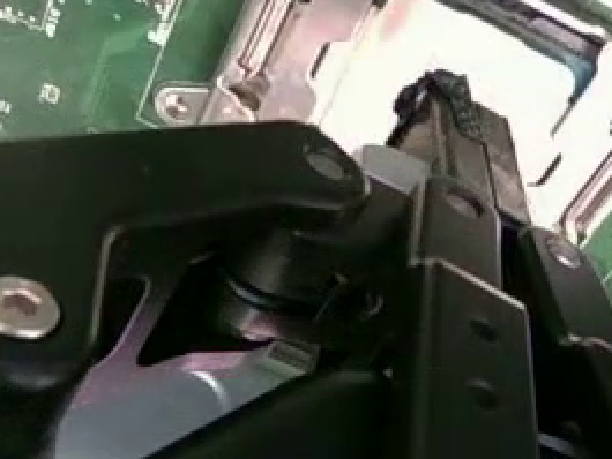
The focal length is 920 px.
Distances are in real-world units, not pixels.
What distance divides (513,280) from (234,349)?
0.128 feet

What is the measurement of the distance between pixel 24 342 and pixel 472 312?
45 mm

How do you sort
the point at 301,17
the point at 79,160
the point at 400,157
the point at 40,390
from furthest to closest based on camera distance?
the point at 301,17 → the point at 400,157 → the point at 79,160 → the point at 40,390

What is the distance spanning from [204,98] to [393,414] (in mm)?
121

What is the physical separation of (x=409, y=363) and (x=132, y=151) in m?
0.038

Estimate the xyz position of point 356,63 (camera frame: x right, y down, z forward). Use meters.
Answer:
(0.010, -0.032, 0.174)

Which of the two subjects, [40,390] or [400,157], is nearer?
[40,390]

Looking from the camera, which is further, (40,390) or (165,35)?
(165,35)

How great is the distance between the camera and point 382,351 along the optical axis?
98 mm

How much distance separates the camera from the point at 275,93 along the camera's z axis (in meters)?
0.181

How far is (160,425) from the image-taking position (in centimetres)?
25.7

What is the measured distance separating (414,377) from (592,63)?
0.102m

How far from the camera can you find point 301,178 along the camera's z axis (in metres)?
0.110

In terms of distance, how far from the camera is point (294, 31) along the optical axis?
17.3cm

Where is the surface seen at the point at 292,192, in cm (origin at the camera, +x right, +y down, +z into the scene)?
(-0.1, -0.4, 10.7)

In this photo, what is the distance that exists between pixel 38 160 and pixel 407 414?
0.144ft

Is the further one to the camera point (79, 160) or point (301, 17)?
point (301, 17)

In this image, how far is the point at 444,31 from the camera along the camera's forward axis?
165 millimetres

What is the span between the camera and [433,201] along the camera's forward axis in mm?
122

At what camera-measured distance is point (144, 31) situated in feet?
0.611

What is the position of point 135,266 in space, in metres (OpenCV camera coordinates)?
(-0.017, 0.004, 0.095)

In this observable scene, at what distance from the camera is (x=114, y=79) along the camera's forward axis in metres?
0.195

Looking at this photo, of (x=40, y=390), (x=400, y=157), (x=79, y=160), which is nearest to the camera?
(x=40, y=390)
